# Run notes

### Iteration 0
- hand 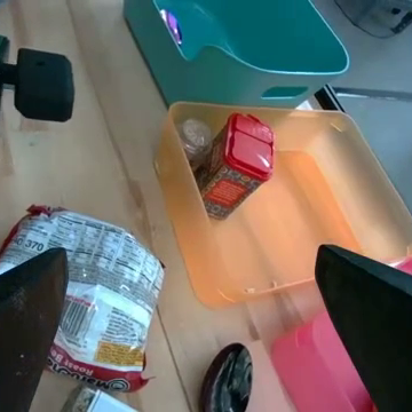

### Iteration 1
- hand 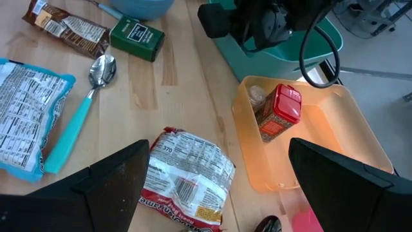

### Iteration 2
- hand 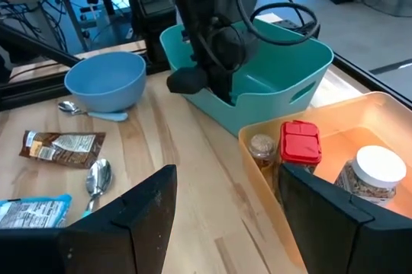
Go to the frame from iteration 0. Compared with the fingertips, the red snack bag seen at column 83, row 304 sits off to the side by 6.7 cm left.
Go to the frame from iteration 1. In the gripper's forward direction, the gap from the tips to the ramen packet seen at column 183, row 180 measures 11.9 cm.
